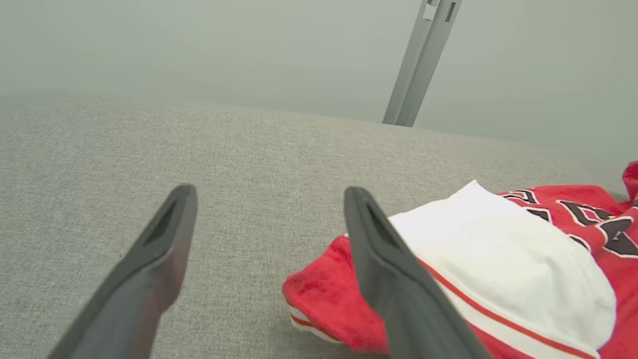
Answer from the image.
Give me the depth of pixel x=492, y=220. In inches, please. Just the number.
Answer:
10
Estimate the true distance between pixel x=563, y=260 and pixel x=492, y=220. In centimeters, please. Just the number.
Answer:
4
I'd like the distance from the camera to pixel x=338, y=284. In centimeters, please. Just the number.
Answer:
19
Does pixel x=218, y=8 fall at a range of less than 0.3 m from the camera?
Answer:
No.
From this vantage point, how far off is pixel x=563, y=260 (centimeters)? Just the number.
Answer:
24
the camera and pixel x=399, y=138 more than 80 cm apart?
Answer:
No.
